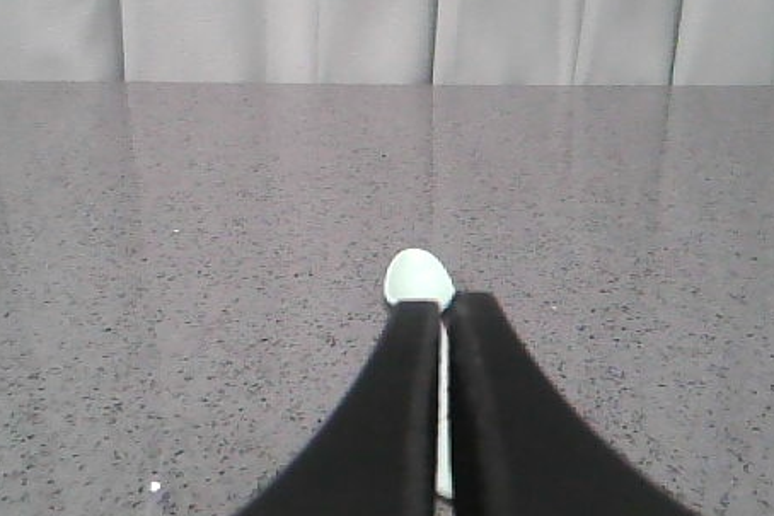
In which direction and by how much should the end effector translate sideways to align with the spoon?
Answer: Left by 6 mm
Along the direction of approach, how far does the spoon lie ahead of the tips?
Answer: 244 mm
